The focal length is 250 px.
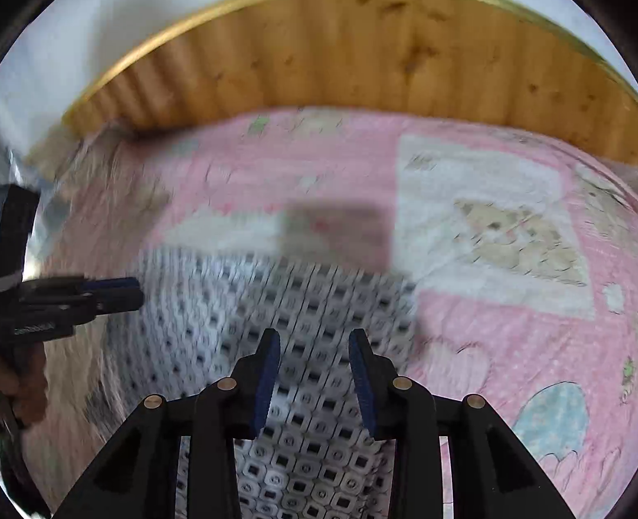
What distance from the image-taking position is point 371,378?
8.3 cm

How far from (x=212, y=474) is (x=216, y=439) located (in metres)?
0.01

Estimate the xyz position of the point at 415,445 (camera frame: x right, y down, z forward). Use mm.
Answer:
(26, 49, 50)

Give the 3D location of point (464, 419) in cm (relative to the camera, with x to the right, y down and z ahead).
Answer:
(4.8, 5.2, 6.0)

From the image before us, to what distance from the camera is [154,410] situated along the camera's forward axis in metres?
0.06

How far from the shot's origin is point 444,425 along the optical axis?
0.210 ft

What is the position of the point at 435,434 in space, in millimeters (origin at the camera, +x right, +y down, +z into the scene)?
(33, 48, 52)

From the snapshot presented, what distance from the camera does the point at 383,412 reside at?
0.226ft

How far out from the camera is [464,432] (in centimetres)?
5.6

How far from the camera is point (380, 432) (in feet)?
0.21

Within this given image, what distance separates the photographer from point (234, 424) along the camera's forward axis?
0.205 feet

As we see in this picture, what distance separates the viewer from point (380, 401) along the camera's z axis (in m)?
0.07

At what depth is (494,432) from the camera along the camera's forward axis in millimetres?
51
